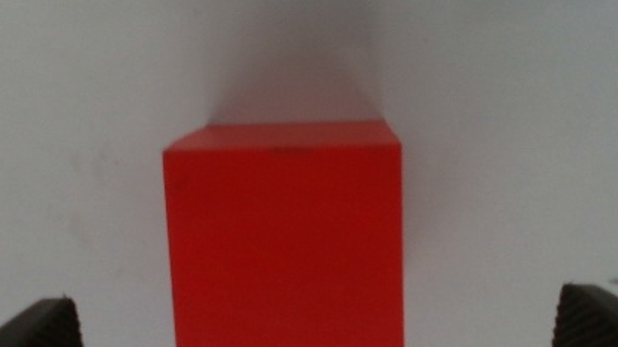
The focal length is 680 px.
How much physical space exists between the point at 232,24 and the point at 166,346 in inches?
3.75

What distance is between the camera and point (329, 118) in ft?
0.606

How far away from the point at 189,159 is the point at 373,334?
5.4 cm

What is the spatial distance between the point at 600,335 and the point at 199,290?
79 millimetres

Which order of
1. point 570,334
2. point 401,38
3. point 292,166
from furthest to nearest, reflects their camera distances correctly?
point 401,38 > point 292,166 > point 570,334

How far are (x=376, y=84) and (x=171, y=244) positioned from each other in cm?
7.3

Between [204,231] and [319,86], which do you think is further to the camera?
[319,86]

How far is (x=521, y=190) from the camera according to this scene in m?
0.186

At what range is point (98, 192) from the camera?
191mm

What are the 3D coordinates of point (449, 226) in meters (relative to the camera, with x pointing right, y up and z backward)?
(0.039, -0.015, -0.189)

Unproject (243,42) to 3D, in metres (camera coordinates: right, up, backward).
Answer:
(-0.018, 0.035, -0.182)

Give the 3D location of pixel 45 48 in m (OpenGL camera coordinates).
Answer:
(-0.071, 0.034, -0.183)

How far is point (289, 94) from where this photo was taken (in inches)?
7.22

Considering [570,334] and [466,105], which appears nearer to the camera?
[570,334]

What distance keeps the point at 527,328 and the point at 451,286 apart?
25mm

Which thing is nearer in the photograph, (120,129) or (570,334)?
(570,334)

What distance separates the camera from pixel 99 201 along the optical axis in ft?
0.629

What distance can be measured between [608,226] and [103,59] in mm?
144

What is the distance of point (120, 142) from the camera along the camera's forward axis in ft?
0.617

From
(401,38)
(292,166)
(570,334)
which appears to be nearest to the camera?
(570,334)

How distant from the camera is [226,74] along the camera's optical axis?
7.21 inches

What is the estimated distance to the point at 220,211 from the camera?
0.141 meters

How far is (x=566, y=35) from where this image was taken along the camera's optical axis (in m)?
0.179
